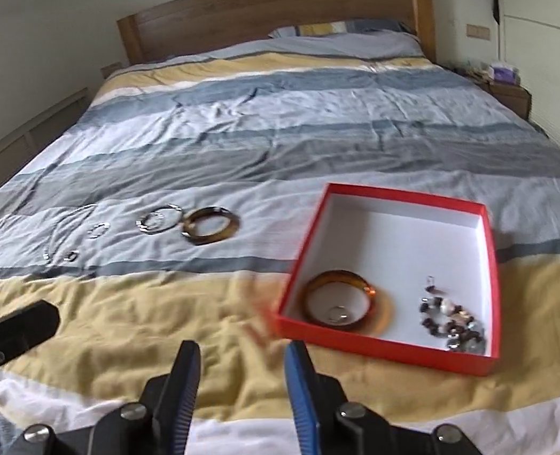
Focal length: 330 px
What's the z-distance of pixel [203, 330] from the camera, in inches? 12.1 inches.
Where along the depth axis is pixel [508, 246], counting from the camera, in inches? 13.2 inches.
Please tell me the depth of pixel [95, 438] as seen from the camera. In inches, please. 2.1 inches.
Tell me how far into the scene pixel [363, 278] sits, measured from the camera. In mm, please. 328 millimeters.
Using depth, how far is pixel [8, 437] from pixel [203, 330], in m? 0.243 meters.
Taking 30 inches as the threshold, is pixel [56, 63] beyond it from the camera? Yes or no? Yes.
